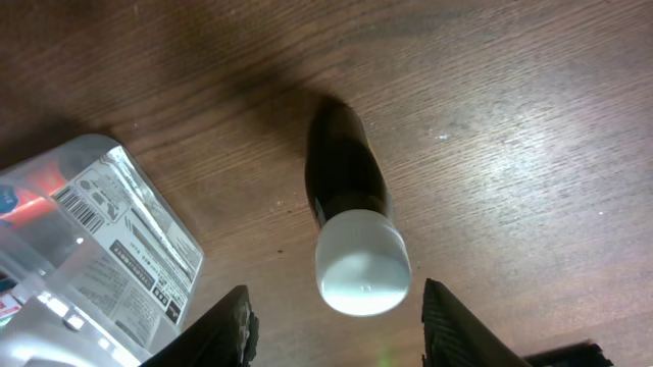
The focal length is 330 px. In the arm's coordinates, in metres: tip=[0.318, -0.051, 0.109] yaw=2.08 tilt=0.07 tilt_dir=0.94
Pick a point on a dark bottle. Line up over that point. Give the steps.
Dark bottle: at (361, 258)
Spot straight below the gripper: (322, 287)
Error right in the picture ≈ 0.011 m
Error up in the picture ≈ 0.012 m
Picture right, in the arm's axes = (cos(yaw), sin(yaw)) = (cos(2.08), sin(2.08)) = (-0.487, 0.873)
Picture up, in the arm's axes = (-sin(yaw), cos(yaw)) = (-0.873, -0.487)
Move = error right × picture right + error up × picture up = 0.011 × (-0.487, 0.873) + 0.012 × (-0.873, -0.487) = (-0.016, 0.004) m
Goal = tip + move = (0.318, -0.051) + (-0.016, 0.004) = (0.302, -0.047) m
Length of the move = √((-0.016)² + 0.004²) = 0.016 m
Lined up before moving (within 0.02 m)? 0.016 < 0.02, so yes
